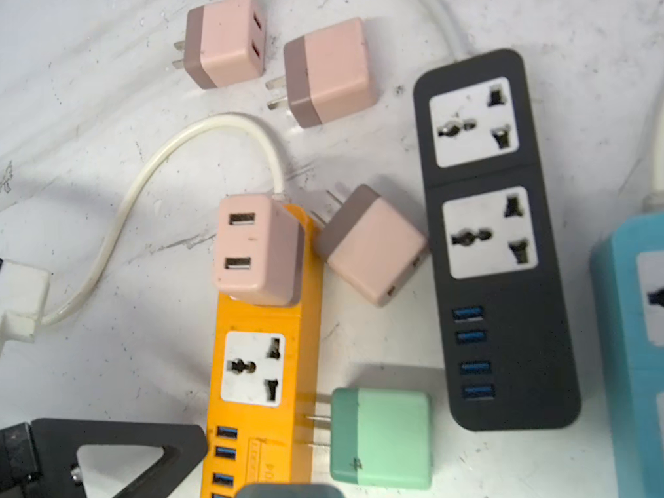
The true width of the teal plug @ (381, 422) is 4.4 cm.
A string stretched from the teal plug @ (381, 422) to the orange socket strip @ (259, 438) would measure 6.1 cm.
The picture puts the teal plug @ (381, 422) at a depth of 20.2 cm.
